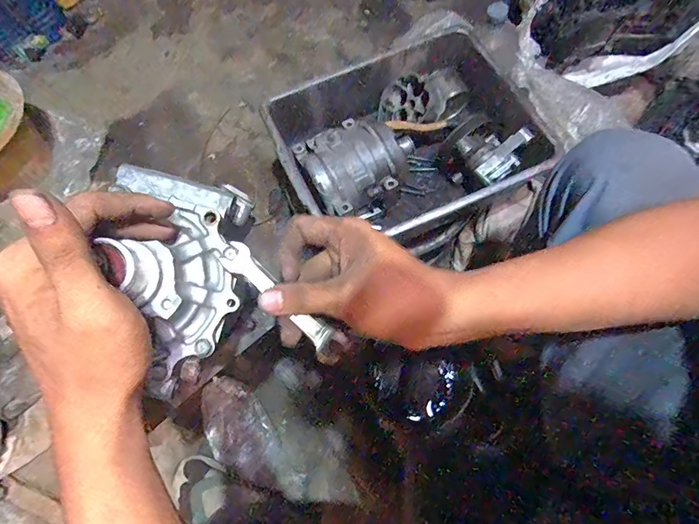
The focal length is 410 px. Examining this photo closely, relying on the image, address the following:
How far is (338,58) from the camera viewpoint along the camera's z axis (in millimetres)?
1128

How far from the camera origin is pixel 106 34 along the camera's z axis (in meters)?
1.10

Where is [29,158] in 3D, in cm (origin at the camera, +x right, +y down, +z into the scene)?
(-67.6, -21.9, 85.8)

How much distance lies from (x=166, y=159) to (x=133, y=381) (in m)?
0.85

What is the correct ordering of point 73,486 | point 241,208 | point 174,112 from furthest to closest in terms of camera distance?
point 174,112
point 241,208
point 73,486

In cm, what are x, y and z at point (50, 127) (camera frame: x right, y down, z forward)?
(-65.2, -29.3, 88.4)

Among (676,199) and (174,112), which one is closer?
(676,199)

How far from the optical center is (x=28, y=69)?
1045mm

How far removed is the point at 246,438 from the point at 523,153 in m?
0.67

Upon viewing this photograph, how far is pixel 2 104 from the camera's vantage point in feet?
2.76

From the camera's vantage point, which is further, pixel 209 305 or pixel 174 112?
pixel 174 112

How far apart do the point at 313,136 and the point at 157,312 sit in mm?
479

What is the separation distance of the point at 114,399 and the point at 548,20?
1.17 meters

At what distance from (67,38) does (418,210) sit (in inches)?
42.15

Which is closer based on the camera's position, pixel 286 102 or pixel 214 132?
pixel 286 102

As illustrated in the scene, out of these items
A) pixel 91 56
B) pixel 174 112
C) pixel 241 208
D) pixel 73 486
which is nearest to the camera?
pixel 73 486

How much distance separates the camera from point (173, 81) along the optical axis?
39.20 inches

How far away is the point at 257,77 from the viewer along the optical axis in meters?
1.03

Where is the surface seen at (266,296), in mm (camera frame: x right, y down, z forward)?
(-55, 23, 270)

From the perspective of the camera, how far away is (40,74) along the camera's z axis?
106.0cm

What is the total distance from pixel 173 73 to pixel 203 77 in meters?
0.07

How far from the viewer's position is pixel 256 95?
1.00 meters

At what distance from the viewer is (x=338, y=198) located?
602mm
